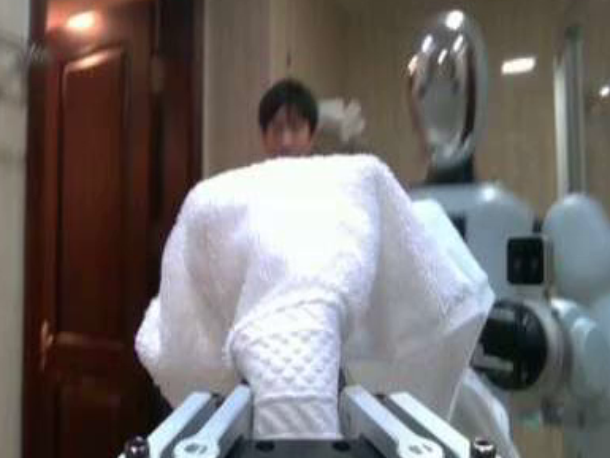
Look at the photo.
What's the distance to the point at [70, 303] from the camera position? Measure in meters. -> 2.06 meters
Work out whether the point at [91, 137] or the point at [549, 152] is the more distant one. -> the point at [549, 152]
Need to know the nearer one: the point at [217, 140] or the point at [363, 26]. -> the point at [217, 140]
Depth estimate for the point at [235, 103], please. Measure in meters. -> 1.95 meters
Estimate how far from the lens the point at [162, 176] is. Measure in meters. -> 1.93 meters
